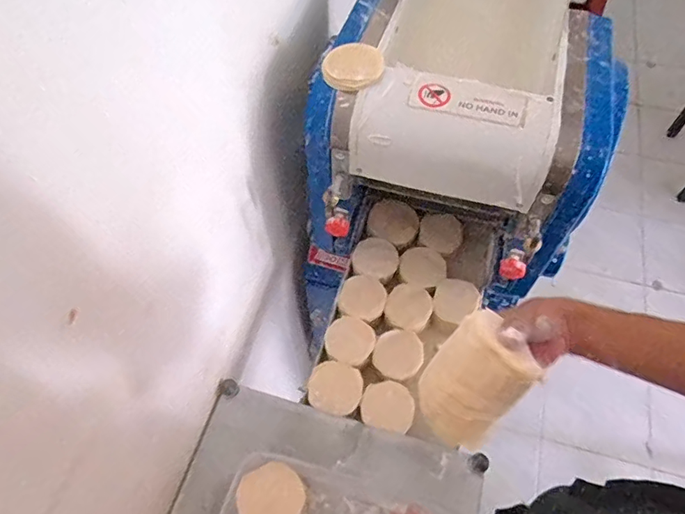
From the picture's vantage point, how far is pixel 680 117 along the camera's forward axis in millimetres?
2067

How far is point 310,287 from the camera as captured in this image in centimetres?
100.3

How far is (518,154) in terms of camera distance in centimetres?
57.7

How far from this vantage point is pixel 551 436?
4.844 ft

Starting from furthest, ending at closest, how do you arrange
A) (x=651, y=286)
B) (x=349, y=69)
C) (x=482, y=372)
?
(x=651, y=286) > (x=349, y=69) > (x=482, y=372)

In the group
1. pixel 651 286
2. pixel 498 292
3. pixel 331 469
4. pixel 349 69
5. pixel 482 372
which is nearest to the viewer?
pixel 482 372

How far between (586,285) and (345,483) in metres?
1.48

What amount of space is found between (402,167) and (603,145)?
0.23m

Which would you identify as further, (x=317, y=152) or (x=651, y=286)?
(x=651, y=286)

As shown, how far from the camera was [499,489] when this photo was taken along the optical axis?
143.8 cm

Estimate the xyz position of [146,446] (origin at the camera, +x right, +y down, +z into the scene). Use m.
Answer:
(-0.256, 0.248, 0.638)

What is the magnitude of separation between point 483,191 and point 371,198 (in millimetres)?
290

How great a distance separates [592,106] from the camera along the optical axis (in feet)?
1.94

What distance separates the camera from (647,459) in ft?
4.57

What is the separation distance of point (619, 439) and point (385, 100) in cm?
133.9

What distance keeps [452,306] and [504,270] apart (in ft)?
0.38

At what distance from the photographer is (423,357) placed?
0.77m

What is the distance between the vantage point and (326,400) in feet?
2.39

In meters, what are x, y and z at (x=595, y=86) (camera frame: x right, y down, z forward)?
(0.318, -0.215, 0.616)

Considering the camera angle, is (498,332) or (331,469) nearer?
(498,332)

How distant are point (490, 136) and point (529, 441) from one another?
3.970ft

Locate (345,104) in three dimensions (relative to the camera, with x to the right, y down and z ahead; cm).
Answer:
(0.4, -18.4, 59.0)

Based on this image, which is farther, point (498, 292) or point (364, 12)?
point (498, 292)
